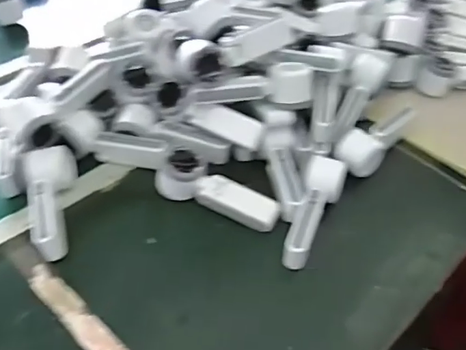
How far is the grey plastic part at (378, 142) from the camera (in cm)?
76.8
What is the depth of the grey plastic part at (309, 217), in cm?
65.4
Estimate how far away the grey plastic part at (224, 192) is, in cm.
67.1
